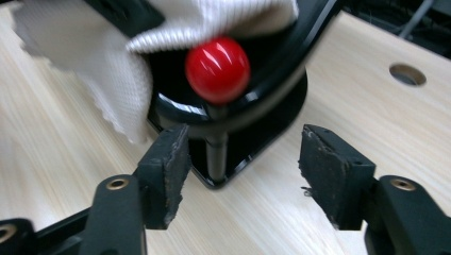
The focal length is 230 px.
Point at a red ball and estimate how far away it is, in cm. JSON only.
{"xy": [216, 64], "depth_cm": 11.0}
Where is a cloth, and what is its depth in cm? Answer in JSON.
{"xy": [65, 32], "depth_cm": 14.3}
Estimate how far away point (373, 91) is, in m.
0.313
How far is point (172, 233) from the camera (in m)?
0.200
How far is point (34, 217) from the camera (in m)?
0.204
